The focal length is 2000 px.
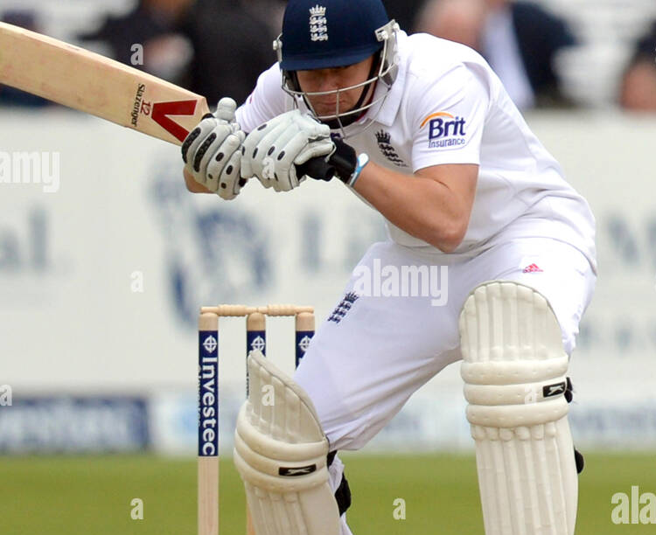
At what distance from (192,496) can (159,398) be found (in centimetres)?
167

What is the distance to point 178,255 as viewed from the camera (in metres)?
12.2

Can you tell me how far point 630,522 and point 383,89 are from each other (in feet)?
16.5

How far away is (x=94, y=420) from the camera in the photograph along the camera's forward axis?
12.2m

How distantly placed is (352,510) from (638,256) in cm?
320

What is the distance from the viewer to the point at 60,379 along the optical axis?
39.3 feet

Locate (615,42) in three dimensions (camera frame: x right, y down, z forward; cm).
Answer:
(220, -173, 1533)

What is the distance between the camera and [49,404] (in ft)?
39.7

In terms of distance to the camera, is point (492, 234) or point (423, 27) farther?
point (423, 27)

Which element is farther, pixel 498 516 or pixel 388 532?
pixel 388 532

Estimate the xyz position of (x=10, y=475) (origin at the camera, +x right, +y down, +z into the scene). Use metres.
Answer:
(-1.79, 1.18, 11.38)

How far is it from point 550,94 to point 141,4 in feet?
9.20

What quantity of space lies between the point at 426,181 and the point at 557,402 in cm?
65

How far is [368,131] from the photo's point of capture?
211 inches

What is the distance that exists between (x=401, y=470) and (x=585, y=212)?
6.27m

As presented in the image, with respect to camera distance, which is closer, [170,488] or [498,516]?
[498,516]

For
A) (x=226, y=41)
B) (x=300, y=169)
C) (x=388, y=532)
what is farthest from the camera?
(x=226, y=41)

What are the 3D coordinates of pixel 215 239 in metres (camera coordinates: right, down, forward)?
(-0.68, -0.17, 12.17)

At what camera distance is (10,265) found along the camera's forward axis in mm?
12050

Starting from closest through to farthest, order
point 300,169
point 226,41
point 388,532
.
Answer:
point 300,169, point 388,532, point 226,41

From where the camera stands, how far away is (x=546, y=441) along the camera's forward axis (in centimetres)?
503

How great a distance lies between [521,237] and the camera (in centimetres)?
545

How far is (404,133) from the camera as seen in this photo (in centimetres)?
528
